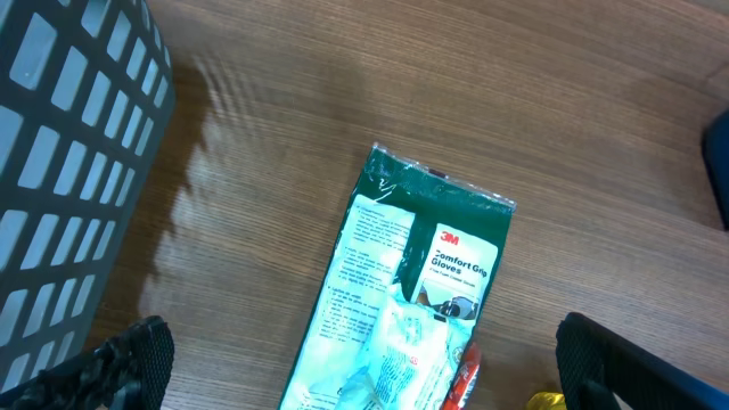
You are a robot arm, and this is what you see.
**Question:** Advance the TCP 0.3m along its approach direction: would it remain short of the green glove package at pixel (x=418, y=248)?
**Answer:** no

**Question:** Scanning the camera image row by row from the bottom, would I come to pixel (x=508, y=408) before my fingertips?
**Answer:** yes

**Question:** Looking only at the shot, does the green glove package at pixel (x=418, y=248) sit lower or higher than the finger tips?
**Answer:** higher

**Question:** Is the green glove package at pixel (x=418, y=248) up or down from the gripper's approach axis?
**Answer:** down

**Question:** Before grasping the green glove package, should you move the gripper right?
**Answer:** yes

